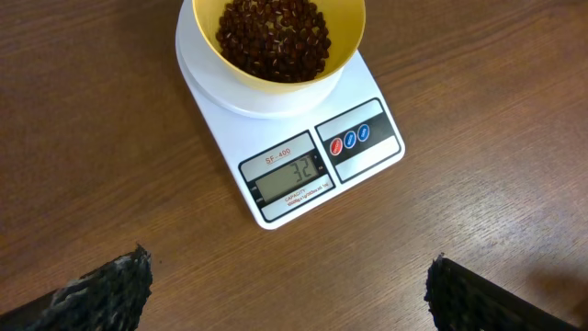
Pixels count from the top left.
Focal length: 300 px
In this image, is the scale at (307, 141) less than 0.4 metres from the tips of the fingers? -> yes
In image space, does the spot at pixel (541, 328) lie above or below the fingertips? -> below
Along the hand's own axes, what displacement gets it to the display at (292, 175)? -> left by 0.001 metres / down by 0.047 metres / forward by 0.155 metres
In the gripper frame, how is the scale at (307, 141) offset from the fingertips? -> right by 0.011 metres / down by 0.022 metres / forward by 0.170 metres
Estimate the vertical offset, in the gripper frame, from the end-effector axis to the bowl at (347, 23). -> up by 0.070 metres
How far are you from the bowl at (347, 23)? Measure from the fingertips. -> 0.200 metres
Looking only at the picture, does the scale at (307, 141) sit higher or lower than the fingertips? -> higher
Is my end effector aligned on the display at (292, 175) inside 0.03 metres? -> no
